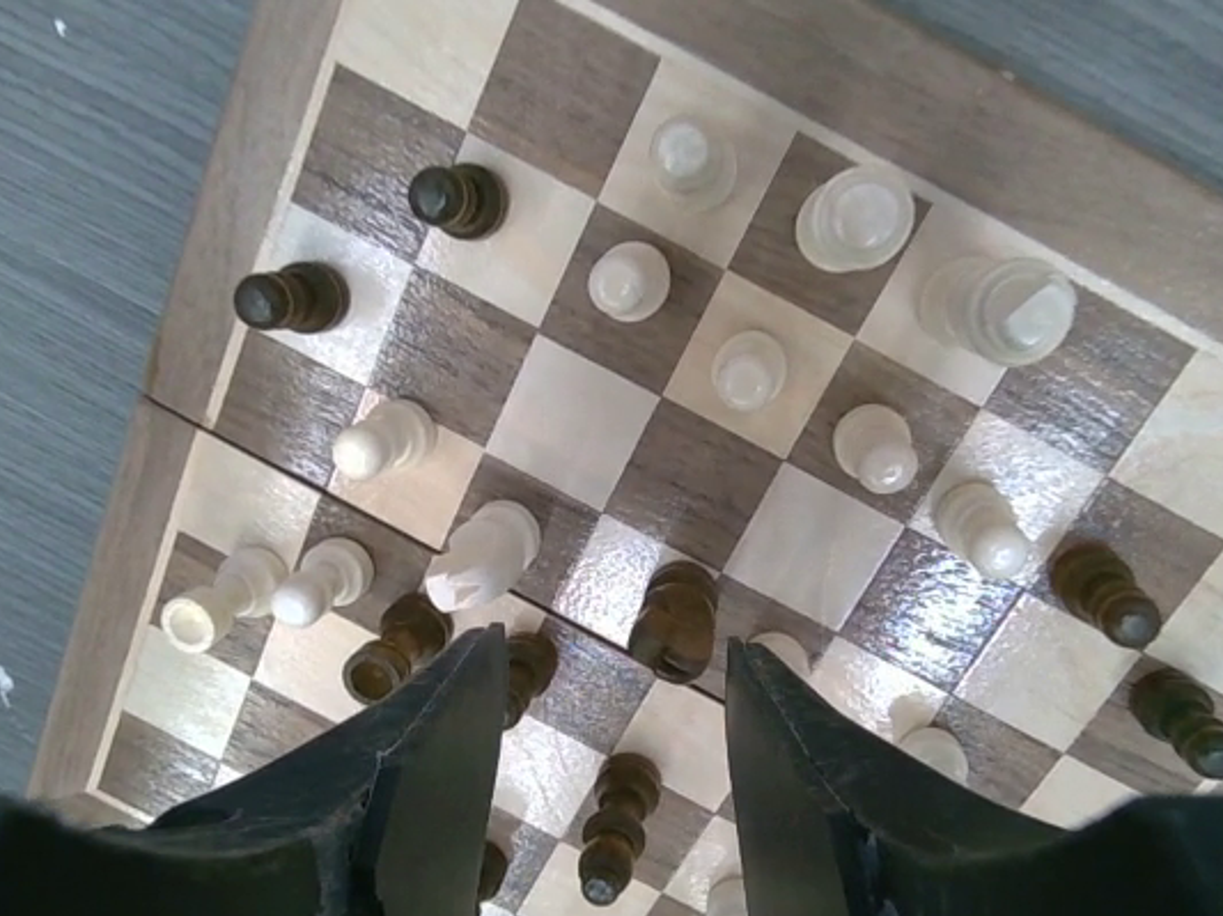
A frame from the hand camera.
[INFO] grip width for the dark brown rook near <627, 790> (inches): 0.5
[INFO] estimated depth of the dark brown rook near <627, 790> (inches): 8.4
